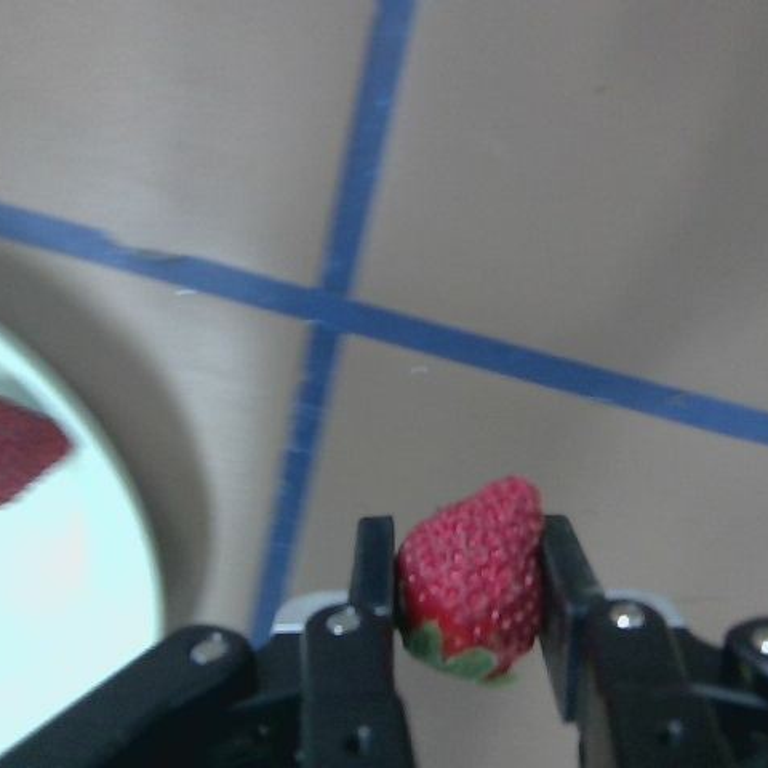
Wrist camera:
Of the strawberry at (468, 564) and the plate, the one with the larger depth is the plate.
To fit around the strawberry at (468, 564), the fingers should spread 1 inch.
